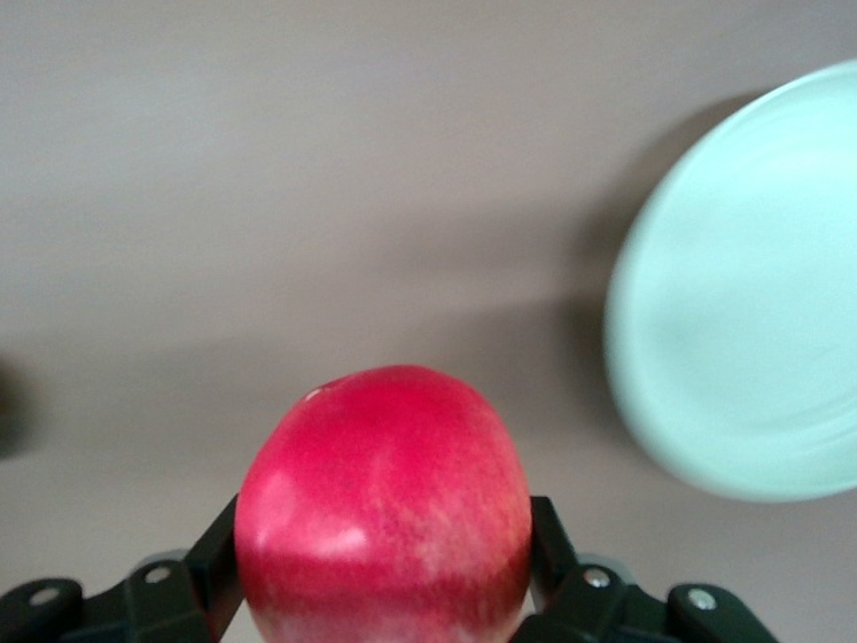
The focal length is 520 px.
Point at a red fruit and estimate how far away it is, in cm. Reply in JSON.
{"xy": [382, 515], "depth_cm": 11.2}
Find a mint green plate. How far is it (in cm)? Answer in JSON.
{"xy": [730, 327], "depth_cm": 28.6}
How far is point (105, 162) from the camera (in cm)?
26.3
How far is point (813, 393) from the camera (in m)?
0.298
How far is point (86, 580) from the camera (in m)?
0.331
